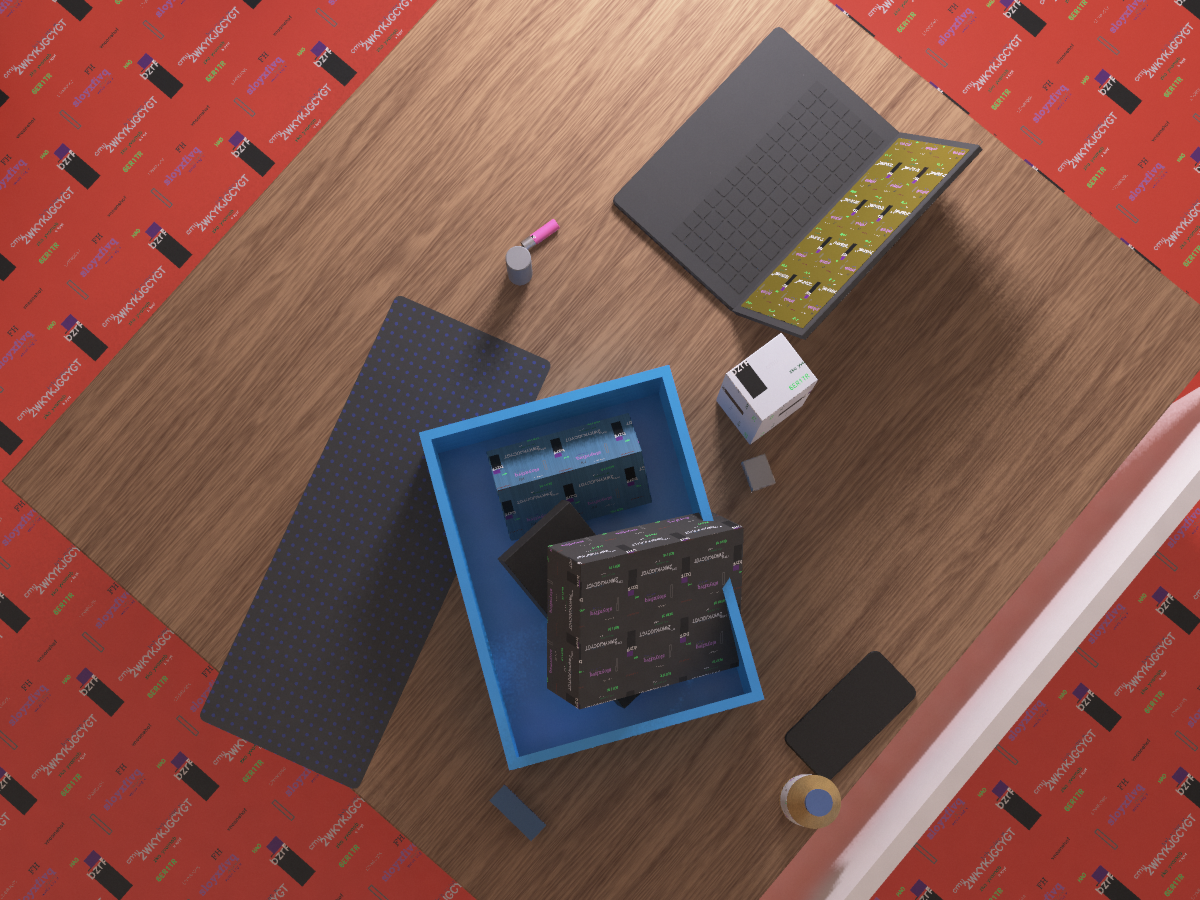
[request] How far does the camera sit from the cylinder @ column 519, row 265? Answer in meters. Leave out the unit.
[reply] 2.60
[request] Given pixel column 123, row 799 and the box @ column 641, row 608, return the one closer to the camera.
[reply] box @ column 641, row 608
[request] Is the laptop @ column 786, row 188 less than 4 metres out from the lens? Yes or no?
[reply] Yes
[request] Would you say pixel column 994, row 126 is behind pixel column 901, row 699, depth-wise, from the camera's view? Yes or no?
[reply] Yes
